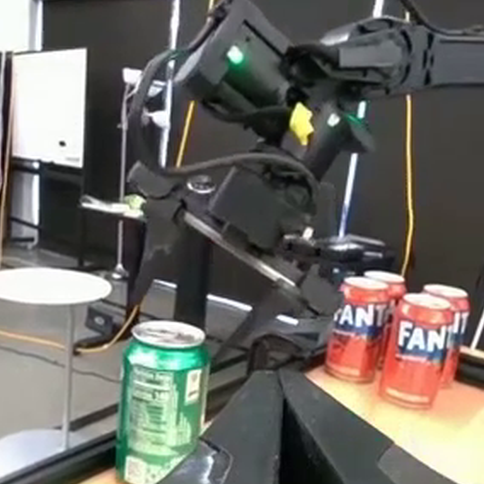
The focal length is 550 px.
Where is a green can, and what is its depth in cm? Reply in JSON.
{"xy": [164, 367], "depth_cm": 39.6}
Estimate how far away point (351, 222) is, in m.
3.081
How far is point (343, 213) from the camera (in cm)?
309.0
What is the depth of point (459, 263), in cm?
277.0
